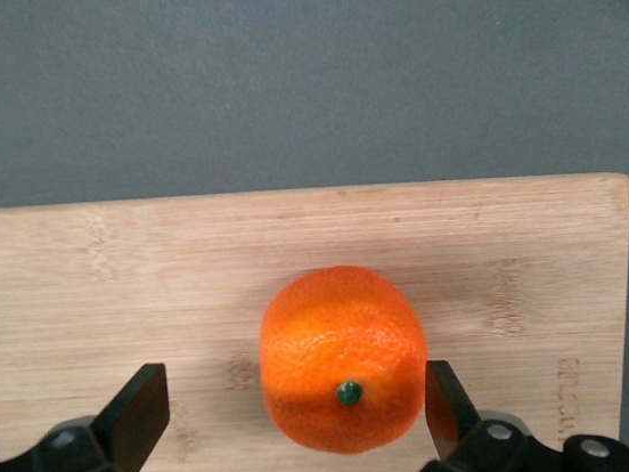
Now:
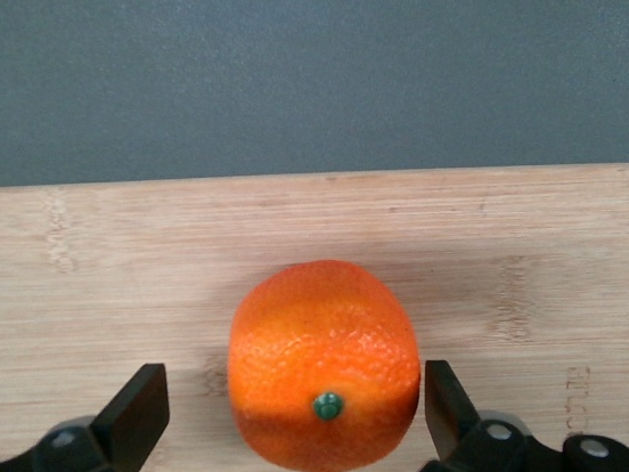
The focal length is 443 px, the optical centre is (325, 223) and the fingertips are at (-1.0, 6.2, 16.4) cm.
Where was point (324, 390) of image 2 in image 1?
[345, 379]
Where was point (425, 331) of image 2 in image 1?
[429, 328]
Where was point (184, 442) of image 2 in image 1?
[212, 432]
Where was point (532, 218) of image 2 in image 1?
[523, 224]
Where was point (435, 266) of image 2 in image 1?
[436, 269]
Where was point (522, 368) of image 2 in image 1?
[517, 360]
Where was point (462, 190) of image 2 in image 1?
[458, 201]
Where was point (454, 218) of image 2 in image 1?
[452, 226]
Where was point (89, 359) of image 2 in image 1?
[127, 358]
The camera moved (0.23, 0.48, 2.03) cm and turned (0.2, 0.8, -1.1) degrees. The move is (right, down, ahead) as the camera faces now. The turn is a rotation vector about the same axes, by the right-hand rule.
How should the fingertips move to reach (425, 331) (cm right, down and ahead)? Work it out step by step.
Same point in image 1: (429, 328)
Lens distortion: small
Corrected for the turn = (429, 328) rotated by (-0.2, -0.8, 1.1) degrees = (421, 331)
Shift in x = 421 - 425 = -4 px, too small to triangulate
Estimated depth ≈ 18.3 cm
Right of the camera = (x - centre x) · depth / focal length = (425 - 325) · 18.3 / 443 = 4.1 cm
Down from the camera = (y - centre y) · depth / focal length = (331 - 223) · 18.3 / 443 = 4.5 cm
Offset = (right, down, depth) - fingertips = (4.1, 4.5, 18.3) - (-1.0, 6.2, 16.4) = (5.1, -1.7, 1.9) cm
Would the fingertips close on that exact spot? no
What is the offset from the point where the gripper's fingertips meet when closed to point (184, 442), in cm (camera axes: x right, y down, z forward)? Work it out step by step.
Same point in image 1: (212, 432)
Lens distortion: small, but the point shifts too little to triangulate reliably
Estimated depth ≈ 19.2 cm
Right of the camera = (x - centre x) · depth / focal length = (184 - 325) · 19.2 / 443 = -6.1 cm
Down from the camera = (y - centre y) · depth / focal length = (442 - 223) · 19.2 / 443 = 9.5 cm
Offset = (right, down, depth) - fingertips = (-6.1, 9.5, 19.2) - (-1.0, 6.2, 16.4) = (-5.1, 3.3, 2.8) cm
Would the fingertips close on that exact spot? no
